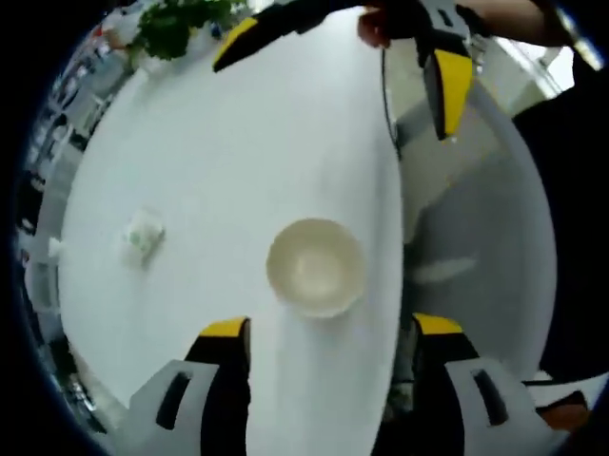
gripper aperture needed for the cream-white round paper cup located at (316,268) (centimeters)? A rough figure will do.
roughly 7 cm

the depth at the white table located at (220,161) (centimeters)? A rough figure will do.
roughly 28 cm

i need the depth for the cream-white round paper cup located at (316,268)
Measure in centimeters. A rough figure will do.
roughly 15 cm

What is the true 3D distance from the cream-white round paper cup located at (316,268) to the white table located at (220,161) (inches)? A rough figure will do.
roughly 10 in

